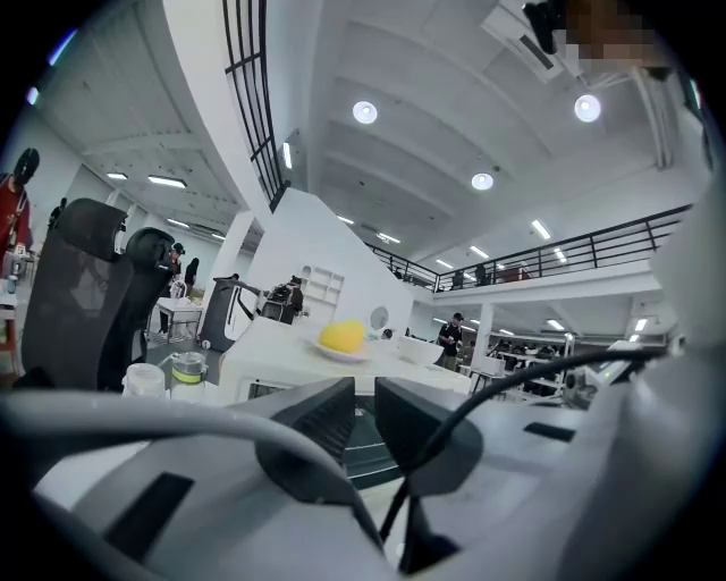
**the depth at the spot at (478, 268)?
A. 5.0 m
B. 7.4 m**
A. 5.0 m

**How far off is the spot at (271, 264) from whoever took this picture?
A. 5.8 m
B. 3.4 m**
B. 3.4 m

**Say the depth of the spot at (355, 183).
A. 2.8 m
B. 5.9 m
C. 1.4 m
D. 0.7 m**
B. 5.9 m

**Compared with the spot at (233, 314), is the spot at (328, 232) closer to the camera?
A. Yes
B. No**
B. No

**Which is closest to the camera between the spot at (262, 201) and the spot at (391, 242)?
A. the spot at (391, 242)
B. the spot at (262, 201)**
B. the spot at (262, 201)

